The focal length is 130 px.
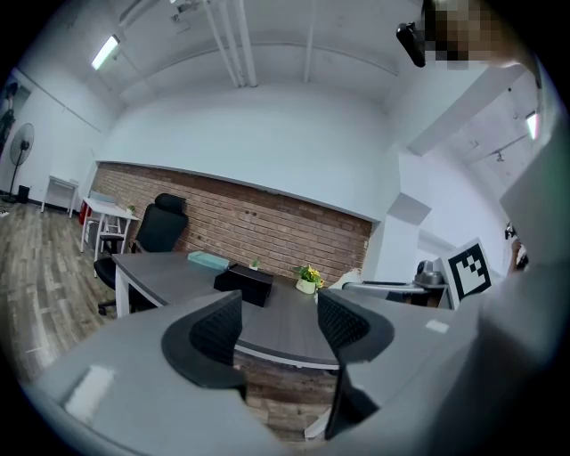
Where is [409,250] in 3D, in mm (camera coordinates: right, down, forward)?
(1101, 219, 926)

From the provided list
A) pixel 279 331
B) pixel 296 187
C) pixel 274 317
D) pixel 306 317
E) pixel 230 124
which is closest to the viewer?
pixel 279 331

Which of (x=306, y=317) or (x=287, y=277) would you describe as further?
(x=287, y=277)

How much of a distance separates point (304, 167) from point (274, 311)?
3.414 ft

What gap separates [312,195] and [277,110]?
1025 mm

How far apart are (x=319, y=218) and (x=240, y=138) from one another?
1061mm

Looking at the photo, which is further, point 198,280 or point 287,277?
point 287,277

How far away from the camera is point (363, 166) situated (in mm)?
1084

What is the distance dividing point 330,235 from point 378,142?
114.8 cm

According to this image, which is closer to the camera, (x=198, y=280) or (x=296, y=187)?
(x=198, y=280)

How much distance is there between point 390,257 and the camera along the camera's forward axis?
3.022 ft

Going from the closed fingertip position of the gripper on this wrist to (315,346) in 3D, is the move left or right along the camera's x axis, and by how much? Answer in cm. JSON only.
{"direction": "right", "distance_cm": 8.9}

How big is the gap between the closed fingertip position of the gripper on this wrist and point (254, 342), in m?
0.34

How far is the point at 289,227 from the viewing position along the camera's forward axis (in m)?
1.15

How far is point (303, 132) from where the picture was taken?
1124 millimetres

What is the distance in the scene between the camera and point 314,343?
0.35 metres

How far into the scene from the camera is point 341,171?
1.07 metres

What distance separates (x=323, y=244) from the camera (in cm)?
112.5

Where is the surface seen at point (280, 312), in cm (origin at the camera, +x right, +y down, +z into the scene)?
(-1.9, 36.4, 50.9)

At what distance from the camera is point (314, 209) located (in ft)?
3.82

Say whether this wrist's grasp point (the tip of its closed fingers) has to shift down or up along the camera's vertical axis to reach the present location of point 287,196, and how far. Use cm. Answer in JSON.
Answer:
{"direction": "up", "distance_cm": 31.8}

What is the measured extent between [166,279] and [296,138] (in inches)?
54.03

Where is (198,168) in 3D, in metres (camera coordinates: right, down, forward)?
(-0.808, -0.537, 1.079)

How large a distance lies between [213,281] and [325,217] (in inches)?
38.30

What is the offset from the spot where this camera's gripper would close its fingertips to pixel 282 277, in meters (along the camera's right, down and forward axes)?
(-0.022, 0.368, 0.945)

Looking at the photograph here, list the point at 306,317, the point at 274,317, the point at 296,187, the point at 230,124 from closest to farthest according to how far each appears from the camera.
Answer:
1. the point at 274,317
2. the point at 306,317
3. the point at 296,187
4. the point at 230,124

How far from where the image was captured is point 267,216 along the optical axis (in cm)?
115.9
